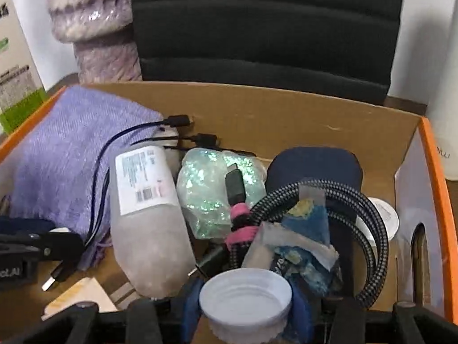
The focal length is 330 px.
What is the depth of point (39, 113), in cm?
25.3
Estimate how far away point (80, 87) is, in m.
0.261
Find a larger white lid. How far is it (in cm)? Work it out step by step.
Position in the image: (246, 304)
Opposite edges: (200, 307), (291, 307)
Apparent span = 291 - 200 = 91 px
Actual span ~ 3.2 cm
Depth = focal length * actual span / apparent span = 330 * 3.2 / 91 = 11.6 cm
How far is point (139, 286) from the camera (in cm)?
19.4
